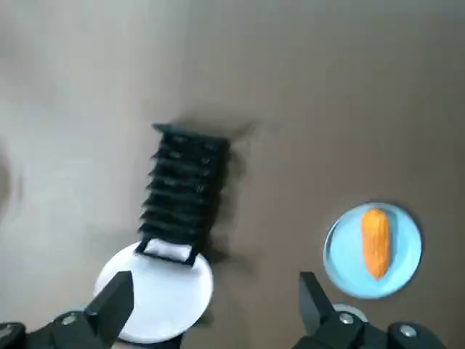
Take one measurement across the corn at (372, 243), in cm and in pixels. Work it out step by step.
Actual size ≈ 4.8 cm
Edge pixels: (362, 243), (389, 243)
Size in pixels = 389 - 362 = 27 px
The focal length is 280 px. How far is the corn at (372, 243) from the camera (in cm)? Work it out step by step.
Depth = focal length · actual size / size in pixels = 280 · 4.8 / 27 = 49.8 cm
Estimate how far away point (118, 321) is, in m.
0.119
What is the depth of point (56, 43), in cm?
49.7
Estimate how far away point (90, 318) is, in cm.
10.0
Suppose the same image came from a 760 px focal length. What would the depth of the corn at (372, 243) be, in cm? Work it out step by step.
Depth = focal length · actual size / size in pixels = 760 · 4.8 / 27 = 135.1 cm
